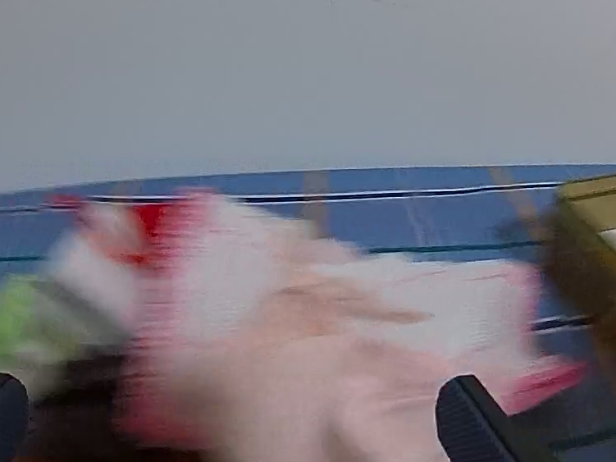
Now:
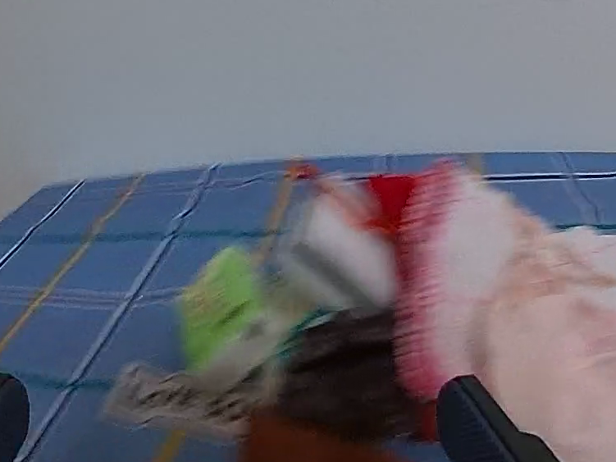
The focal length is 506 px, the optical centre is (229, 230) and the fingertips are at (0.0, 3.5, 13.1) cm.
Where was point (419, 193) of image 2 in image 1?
[168, 224]
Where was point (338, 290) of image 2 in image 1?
[85, 324]
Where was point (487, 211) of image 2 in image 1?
[245, 243]
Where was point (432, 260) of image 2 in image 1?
[166, 299]
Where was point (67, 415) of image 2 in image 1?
out of view
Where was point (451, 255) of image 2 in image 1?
[188, 294]
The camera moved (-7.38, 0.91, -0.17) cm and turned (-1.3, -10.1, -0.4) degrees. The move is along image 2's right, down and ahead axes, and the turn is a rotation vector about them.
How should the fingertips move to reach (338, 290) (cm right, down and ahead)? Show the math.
Same point in image 1: (85, 324)
Lens distortion: small
Without the rotation = (85, 324) rotated by (1.3, 10.1, 0.4) degrees = (178, 309)
Parallax in x = 178 - 338 = -160 px
Pixels from centre = 178 - 229 = -51 px
Depth = (focal length * move right - pixels from centre * move ahead) / parallax = (506 * (-7.38) - (-51) * (-0.17)) / (-160) = (-3734.28 - 8.67) / (-160) = -3742.95 / (-160) = 23.4 cm
Right of the camera: about 5.2 cm
Down from the camera: about 2.8 cm
Offset = (right, down, depth) - fingertips = (5.2, 2.8, 23.4) - (0.0, 3.5, 13.1) = (5.2, -0.7, 10.3) cm
Between the fingers? no
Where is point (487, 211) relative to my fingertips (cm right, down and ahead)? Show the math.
Same point in image 1: (245, 243)
Lens distortion: too large to triangulate
Depth by eye: about 20.7 cm
Right of the camera: about 11.7 cm
Down from the camera: about -0.9 cm
Offset = (right, down, depth) - fingertips = (11.7, -0.9, 20.7) - (0.0, 3.5, 13.1) = (11.7, -4.4, 7.6) cm
Between the fingers? no
